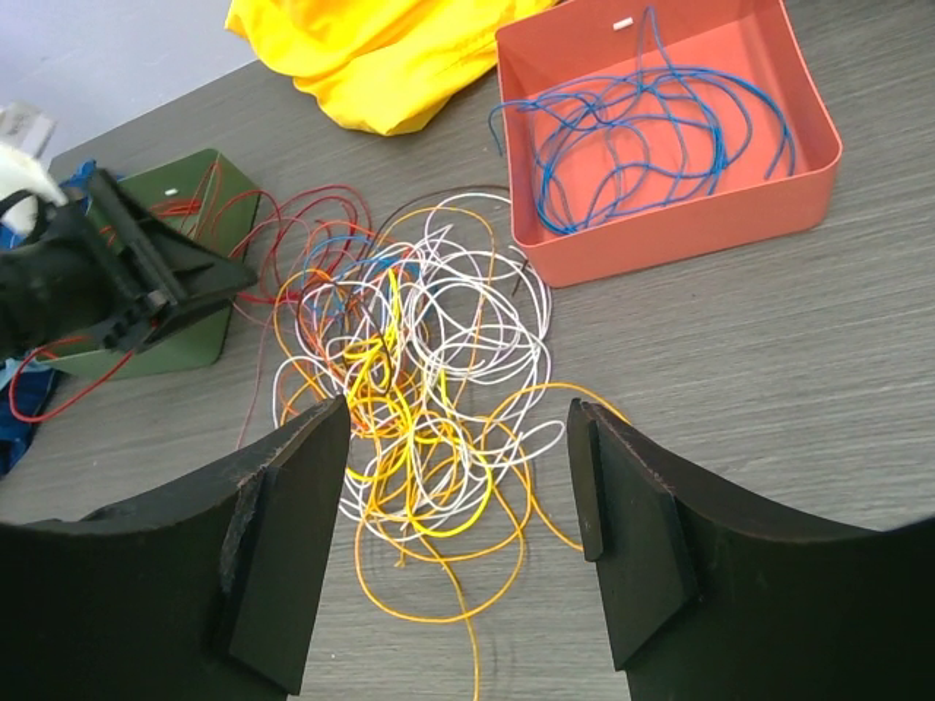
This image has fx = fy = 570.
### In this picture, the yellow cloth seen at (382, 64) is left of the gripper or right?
left

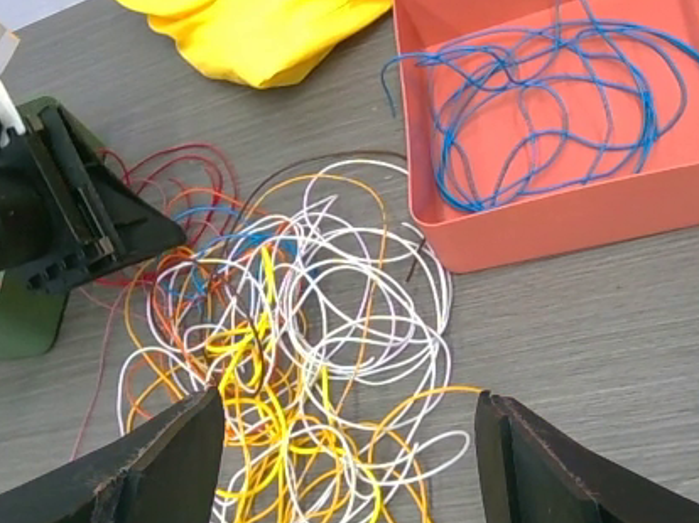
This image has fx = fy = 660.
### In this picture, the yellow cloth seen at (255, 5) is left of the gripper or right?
left

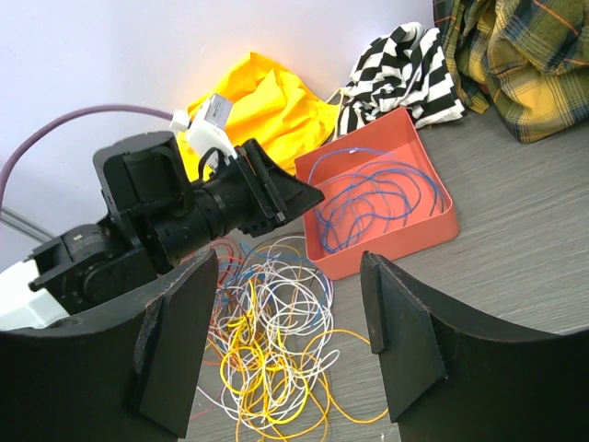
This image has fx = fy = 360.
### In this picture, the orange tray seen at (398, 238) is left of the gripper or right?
right

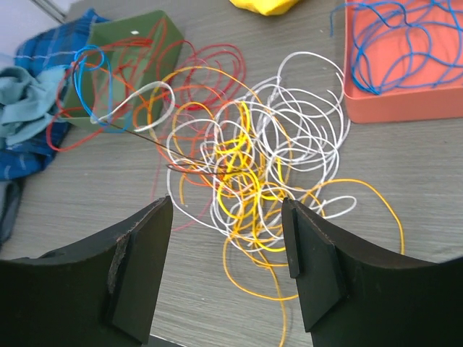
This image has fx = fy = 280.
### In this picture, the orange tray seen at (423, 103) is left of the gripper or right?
right

